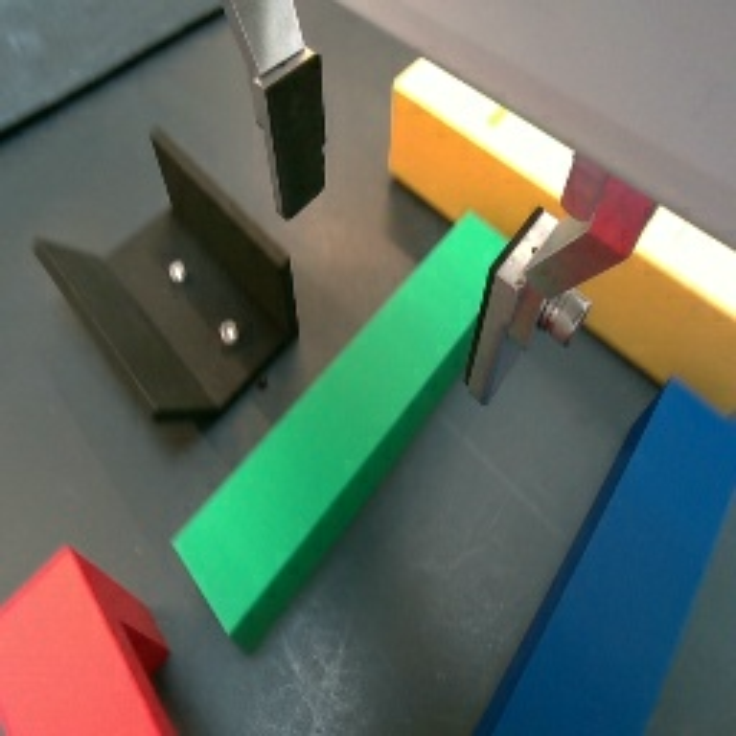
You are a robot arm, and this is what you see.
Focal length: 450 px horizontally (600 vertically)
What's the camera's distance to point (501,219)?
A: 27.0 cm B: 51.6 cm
A
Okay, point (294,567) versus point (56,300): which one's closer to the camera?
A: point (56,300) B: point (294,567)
B
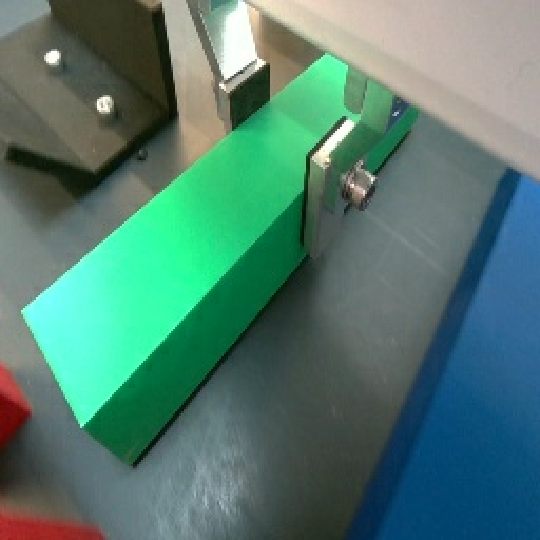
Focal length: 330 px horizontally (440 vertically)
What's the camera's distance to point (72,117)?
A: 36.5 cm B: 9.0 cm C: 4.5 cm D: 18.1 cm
D
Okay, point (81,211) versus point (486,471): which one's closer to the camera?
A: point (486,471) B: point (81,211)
A
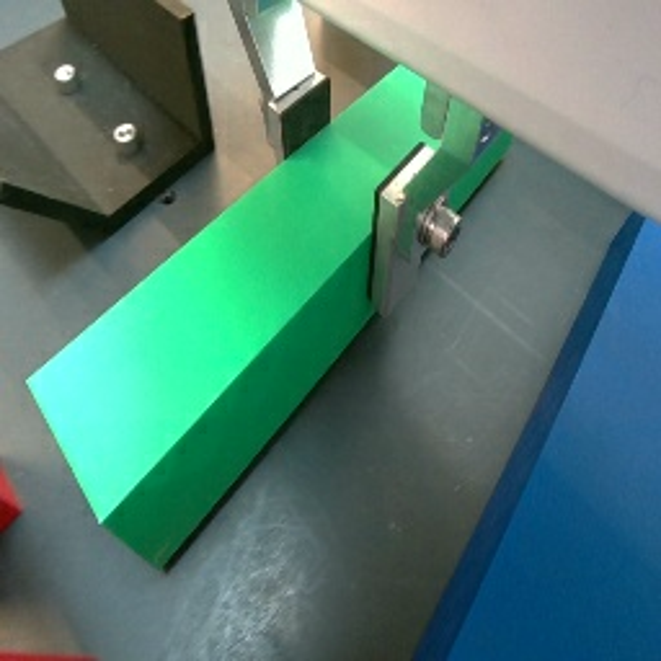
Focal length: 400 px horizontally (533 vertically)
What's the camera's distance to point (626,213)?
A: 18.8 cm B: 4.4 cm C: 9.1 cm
A
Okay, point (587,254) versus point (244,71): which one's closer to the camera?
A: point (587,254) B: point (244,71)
A
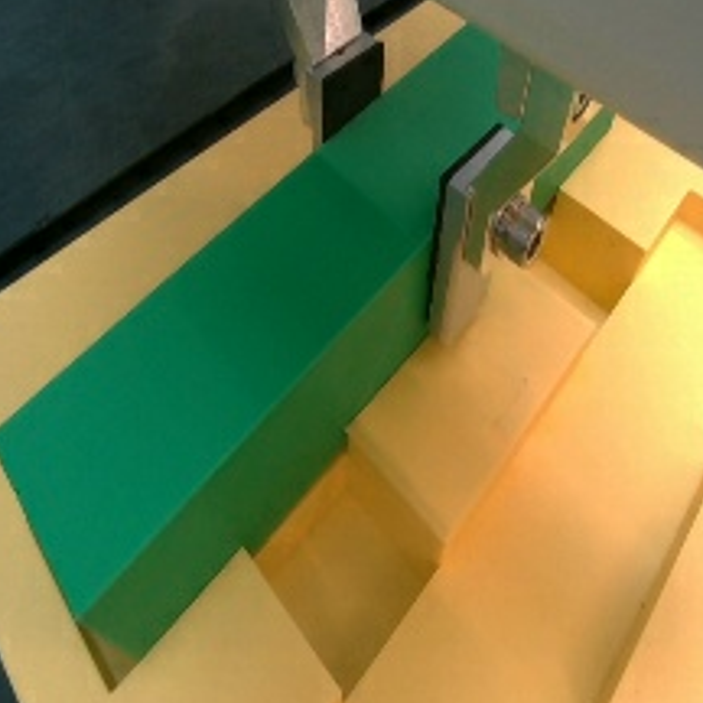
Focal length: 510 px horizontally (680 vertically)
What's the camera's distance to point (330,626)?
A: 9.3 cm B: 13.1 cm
B
